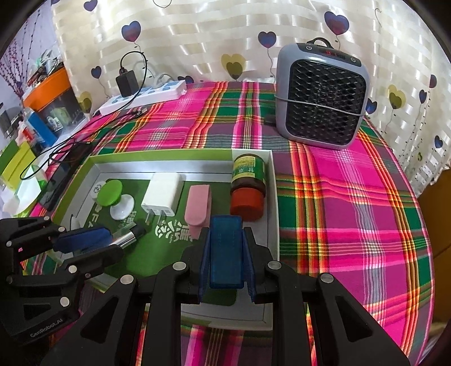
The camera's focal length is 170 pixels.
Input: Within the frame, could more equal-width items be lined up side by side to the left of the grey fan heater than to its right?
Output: yes
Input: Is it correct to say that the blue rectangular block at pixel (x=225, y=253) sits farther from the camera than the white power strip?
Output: no
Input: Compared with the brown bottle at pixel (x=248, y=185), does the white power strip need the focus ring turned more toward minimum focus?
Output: no
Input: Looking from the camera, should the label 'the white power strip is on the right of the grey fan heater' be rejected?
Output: yes
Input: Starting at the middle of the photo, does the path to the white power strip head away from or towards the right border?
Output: away from
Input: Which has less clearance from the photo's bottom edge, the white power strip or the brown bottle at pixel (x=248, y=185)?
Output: the brown bottle
